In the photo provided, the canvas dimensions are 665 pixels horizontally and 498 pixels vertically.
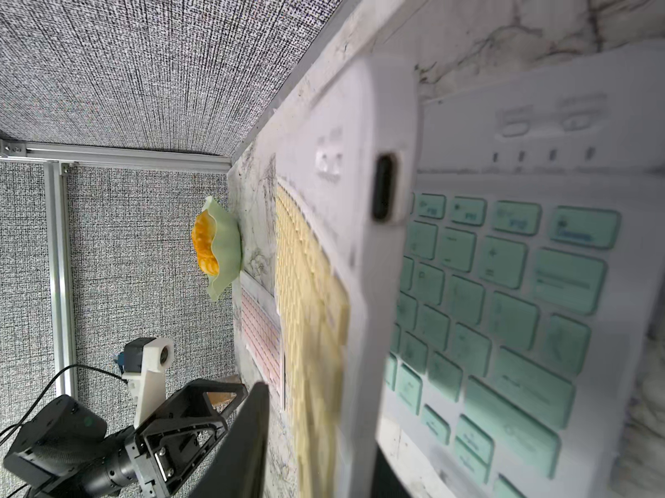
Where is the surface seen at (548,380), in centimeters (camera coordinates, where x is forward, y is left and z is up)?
(9.5, -6.5, -3.8)

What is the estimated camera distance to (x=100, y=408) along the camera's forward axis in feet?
2.127

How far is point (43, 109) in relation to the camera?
413 millimetres

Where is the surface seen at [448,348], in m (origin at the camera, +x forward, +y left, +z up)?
(0.125, -0.048, -0.039)

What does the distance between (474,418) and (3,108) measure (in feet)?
2.370

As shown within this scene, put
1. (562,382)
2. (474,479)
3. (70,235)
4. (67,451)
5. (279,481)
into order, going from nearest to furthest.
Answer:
(562,382), (474,479), (67,451), (279,481), (70,235)

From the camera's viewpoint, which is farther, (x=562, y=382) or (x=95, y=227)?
(x=95, y=227)

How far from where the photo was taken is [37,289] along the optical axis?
0.572m

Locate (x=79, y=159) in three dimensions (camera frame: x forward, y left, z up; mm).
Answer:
(583, 596, 196)

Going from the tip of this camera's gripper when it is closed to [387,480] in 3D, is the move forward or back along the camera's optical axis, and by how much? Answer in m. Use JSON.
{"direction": "back", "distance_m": 0.035}

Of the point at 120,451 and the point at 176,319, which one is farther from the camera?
the point at 176,319

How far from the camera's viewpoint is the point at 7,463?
0.807 ft

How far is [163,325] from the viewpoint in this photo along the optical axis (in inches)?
28.32

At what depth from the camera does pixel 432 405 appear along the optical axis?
0.134 metres

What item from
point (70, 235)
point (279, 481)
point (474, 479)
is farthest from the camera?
point (70, 235)

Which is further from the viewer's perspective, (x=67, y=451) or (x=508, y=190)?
(x=67, y=451)

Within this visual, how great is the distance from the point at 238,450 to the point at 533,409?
0.304 feet

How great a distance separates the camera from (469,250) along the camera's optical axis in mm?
116

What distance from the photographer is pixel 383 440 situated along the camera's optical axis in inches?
8.47

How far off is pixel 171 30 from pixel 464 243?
0.370 metres

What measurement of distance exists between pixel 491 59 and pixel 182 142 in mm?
686

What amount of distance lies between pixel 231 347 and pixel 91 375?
0.345m

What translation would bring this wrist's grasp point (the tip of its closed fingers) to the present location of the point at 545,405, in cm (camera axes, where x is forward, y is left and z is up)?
(0.0, -7.6, 0.3)

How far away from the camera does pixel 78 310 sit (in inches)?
24.33

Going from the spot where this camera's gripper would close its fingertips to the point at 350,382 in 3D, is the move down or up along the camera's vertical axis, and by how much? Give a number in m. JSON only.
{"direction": "up", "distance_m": 0.022}

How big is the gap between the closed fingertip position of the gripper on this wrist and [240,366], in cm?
68.3

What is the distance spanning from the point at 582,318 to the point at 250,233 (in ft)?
1.639
